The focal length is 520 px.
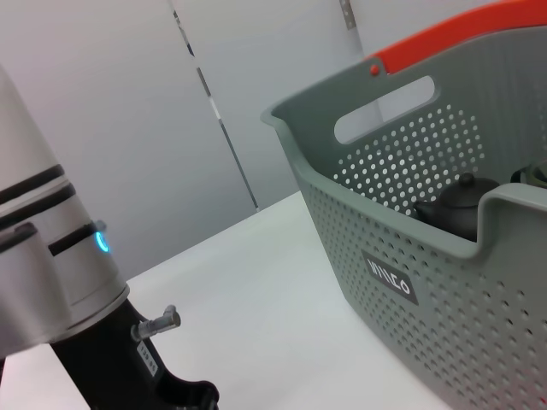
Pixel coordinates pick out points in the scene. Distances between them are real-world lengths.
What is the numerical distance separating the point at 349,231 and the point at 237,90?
47.4 centimetres

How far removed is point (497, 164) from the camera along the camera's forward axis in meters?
0.515

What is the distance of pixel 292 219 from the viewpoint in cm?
67.4

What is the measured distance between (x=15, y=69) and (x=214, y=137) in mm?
278

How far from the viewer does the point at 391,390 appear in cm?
37.3

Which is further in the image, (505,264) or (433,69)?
(433,69)

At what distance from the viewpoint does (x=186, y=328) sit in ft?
1.777

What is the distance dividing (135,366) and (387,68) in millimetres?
322

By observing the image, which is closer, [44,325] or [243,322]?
[44,325]

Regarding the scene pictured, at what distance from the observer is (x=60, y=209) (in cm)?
28.8

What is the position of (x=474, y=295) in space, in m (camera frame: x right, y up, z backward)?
(0.090, -0.041, -0.239)

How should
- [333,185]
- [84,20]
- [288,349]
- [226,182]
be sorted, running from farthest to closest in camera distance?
1. [226,182]
2. [84,20]
3. [288,349]
4. [333,185]

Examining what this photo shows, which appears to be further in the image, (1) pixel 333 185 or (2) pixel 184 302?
(2) pixel 184 302

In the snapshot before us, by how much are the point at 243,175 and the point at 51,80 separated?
300 mm

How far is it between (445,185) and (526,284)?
32.3cm

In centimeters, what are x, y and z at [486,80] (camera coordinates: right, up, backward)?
(19.1, 11.7, -48.0)

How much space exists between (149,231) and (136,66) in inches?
9.82

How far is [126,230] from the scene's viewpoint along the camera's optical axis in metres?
0.802

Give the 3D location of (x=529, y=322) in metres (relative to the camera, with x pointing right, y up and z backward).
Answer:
(0.103, -0.047, -0.214)

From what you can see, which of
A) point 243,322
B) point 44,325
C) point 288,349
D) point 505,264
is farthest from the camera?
point 243,322

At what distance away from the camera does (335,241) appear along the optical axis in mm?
394

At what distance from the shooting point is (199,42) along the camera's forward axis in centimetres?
73.2

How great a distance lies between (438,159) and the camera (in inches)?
19.84
